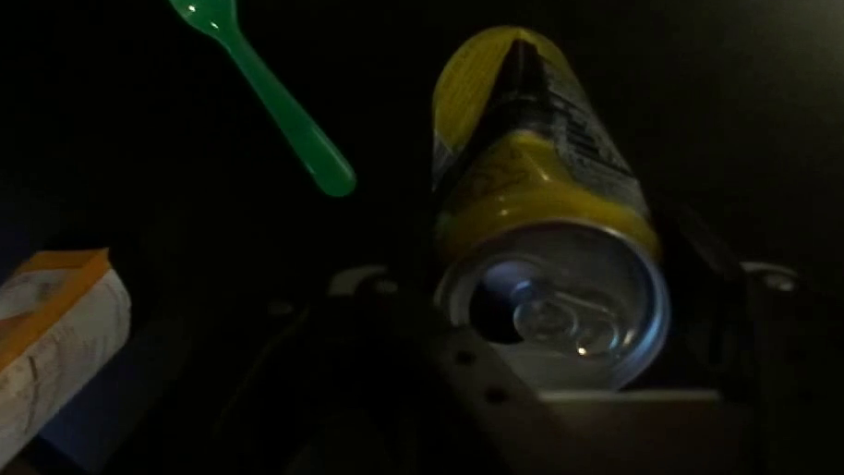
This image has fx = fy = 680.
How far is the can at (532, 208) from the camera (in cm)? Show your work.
Real size ≈ 4.8 cm
Edge pixels: (437, 211), (646, 206)
Size in pixels = sqrt((646 - 437)^2 + (211 - 206)^2) = 209 px
Depth = focal length * real size / size in pixels = 680 * 4.8 / 209 = 15.6 cm
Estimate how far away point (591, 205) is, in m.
0.145
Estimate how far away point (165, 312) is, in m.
0.426
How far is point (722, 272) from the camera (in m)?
0.132
